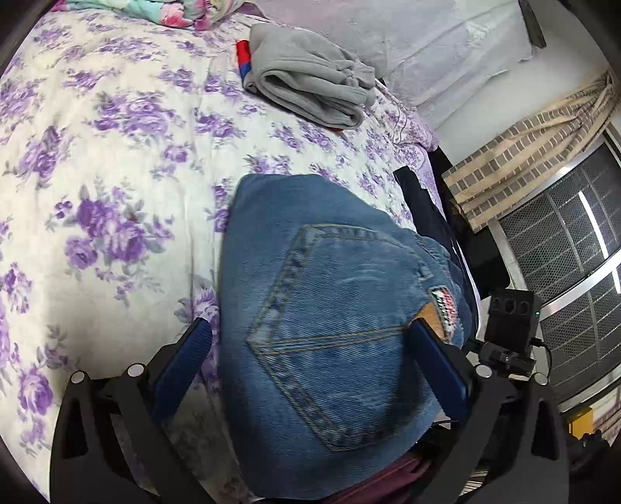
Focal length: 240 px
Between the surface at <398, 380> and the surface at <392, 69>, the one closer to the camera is the surface at <398, 380>.
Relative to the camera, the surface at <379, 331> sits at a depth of 103 millimetres.
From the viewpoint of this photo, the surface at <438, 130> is 968 millimetres away.
